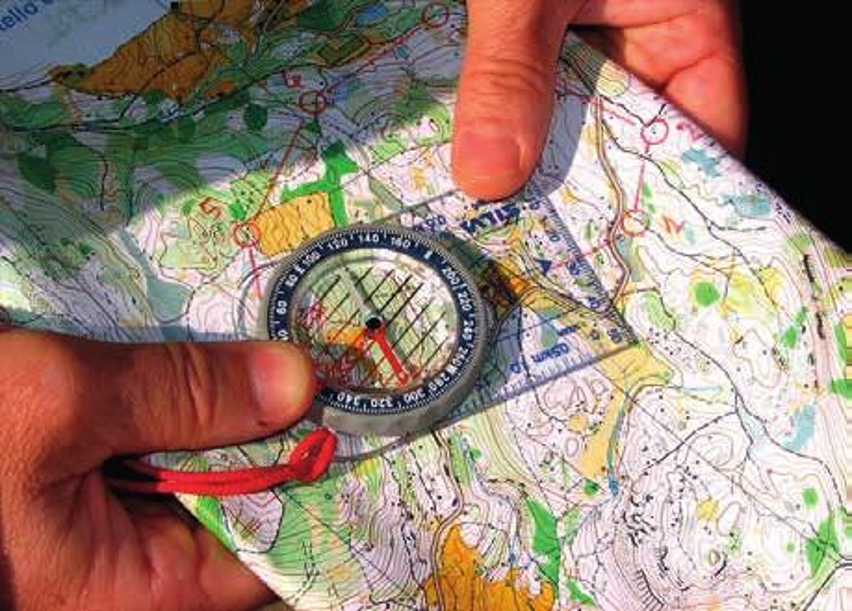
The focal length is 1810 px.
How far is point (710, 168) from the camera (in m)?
0.451
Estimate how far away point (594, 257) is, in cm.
45.8
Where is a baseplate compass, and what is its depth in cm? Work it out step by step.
Location: (381, 327)
Edges: (305, 244), (455, 405)
Size in the image = √((455 - 305)² + (405 - 244)²) = 220 px
True size ≈ 5.4 cm
Distance = focal length · true size / size in the image = 1810 · 5.4 / 220 = 44.4 cm
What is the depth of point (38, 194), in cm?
45.2
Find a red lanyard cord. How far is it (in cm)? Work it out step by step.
Location: (234, 480)
Edges: (110, 483), (333, 457)
Size in the image = √((333 - 110)² + (483 - 457)²) = 225 px
True size ≈ 5.1 cm
Distance = focal length · true size / size in the image = 1810 · 5.1 / 225 = 41.0 cm
